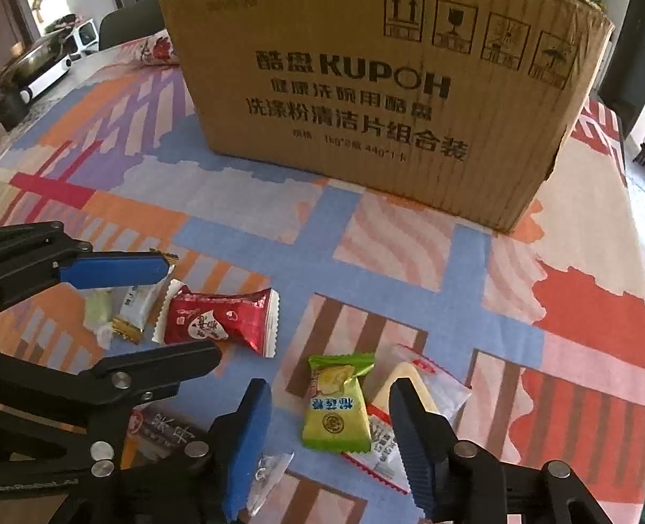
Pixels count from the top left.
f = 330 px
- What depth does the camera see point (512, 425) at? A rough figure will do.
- 13 cm.
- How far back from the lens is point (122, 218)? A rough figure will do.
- 22 cm.
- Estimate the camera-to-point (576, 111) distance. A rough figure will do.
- 10 cm.
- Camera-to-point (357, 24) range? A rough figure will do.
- 12 cm.
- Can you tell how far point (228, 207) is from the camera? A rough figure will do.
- 21 cm.
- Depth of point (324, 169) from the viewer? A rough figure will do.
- 22 cm.
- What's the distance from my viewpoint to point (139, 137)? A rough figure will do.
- 29 cm.
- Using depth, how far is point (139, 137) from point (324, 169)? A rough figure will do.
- 22 cm.
